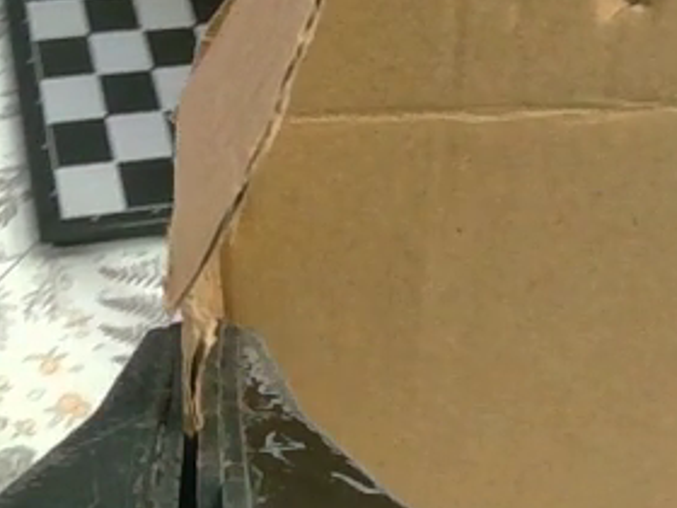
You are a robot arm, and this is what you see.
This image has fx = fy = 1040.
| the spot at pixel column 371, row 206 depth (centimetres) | 14.7 |
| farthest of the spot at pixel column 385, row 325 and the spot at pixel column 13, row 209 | spot at pixel column 13, row 209 |
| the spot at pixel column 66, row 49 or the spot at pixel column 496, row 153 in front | spot at pixel column 496, row 153 |
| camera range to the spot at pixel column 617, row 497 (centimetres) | 16.9 |
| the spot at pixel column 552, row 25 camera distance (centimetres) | 13.7 |
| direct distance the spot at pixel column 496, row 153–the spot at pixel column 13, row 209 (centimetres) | 49.9 |
